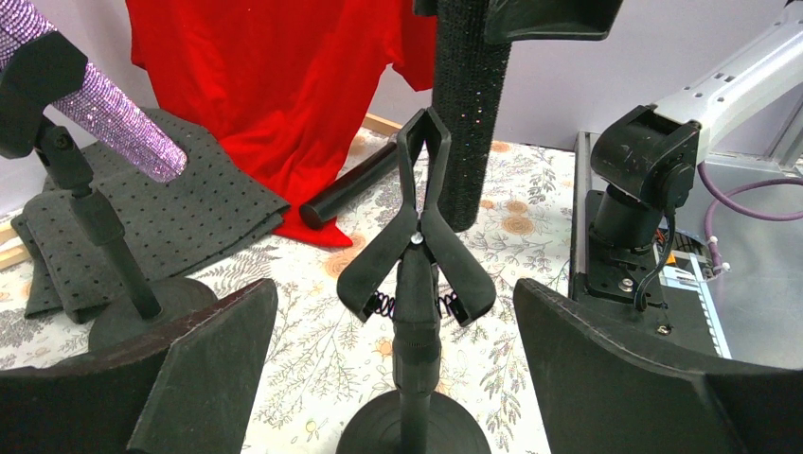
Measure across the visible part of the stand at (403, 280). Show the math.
Real size ≈ 4.8 cm
Edge pixels: (338, 280), (490, 280)
Apparent size = 490 − 338 = 152 px
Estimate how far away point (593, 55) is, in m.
0.651
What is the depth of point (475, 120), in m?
0.221
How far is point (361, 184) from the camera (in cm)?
52.3
